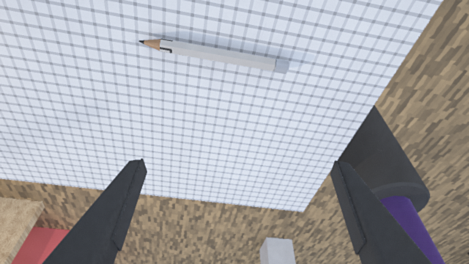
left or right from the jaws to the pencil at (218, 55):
Left
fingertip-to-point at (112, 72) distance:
17 centimetres
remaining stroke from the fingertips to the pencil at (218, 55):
11 centimetres
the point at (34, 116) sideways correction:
Left: 20 centimetres
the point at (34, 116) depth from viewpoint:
27 centimetres
